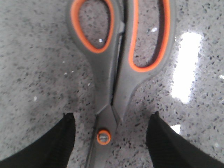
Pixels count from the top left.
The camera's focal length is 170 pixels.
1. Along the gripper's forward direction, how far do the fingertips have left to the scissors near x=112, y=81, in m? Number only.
0.016
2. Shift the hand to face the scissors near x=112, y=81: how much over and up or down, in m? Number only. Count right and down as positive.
0.001, -0.026
